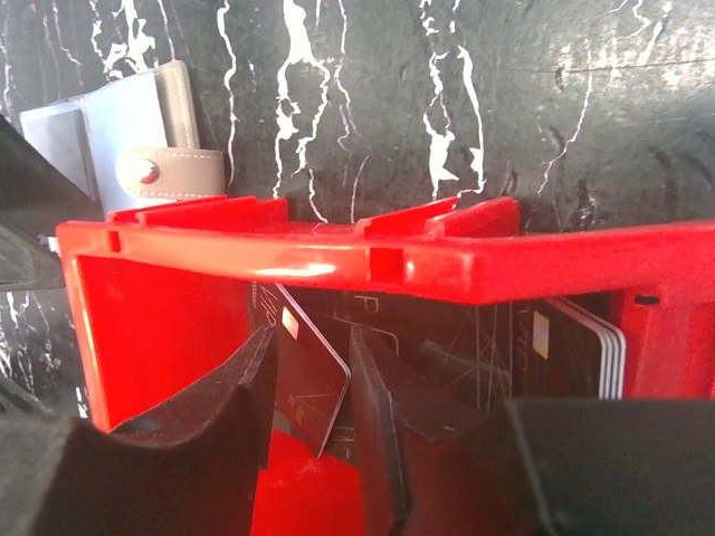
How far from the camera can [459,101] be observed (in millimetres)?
153

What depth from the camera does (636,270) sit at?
9.4 centimetres

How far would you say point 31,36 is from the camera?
0.271m

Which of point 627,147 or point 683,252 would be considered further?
point 627,147

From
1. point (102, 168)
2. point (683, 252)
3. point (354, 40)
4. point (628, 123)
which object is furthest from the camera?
point (102, 168)

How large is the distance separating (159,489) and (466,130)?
13.6cm

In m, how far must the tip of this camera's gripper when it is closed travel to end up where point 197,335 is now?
0.052

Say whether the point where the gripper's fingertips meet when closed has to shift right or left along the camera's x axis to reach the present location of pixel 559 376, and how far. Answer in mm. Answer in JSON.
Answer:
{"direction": "right", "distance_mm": 63}

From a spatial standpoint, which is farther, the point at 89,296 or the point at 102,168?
the point at 102,168

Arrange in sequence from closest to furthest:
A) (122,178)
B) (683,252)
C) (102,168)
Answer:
(683,252)
(122,178)
(102,168)

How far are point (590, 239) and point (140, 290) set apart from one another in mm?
135

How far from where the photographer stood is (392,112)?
16.6cm

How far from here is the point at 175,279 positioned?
0.170 m

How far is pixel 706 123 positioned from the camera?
0.124 metres

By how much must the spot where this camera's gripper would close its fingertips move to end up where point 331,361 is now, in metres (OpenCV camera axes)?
(0.003, 0.017, 0.048)

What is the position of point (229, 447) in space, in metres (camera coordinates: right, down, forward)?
(-0.020, 0.028, 0.075)

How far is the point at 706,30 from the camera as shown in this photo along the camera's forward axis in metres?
0.121

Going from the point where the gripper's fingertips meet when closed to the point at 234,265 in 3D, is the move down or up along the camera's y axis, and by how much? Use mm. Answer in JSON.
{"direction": "up", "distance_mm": 21}

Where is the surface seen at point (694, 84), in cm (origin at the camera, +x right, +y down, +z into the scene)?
(8.1, -4.5, 12.4)

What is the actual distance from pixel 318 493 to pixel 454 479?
15.4cm

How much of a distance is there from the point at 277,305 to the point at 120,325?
67 millimetres

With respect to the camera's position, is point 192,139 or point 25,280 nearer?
point 25,280

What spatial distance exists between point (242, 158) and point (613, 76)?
138 mm

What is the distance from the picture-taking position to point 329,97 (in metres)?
0.177

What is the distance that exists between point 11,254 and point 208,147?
0.299 ft

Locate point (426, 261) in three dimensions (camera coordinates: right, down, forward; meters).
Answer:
(0.012, -0.001, 0.086)

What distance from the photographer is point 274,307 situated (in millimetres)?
205
